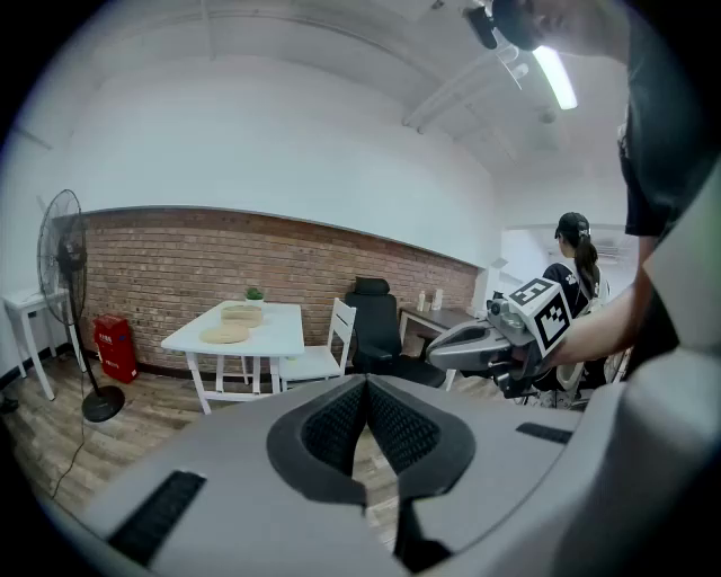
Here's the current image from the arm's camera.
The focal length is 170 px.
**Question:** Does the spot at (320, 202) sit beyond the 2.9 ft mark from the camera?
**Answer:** Yes

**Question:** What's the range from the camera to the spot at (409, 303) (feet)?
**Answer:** 6.3 ft

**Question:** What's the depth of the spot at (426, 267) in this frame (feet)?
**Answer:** 6.4 ft

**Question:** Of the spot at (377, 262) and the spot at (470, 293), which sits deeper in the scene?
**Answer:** The spot at (470, 293)

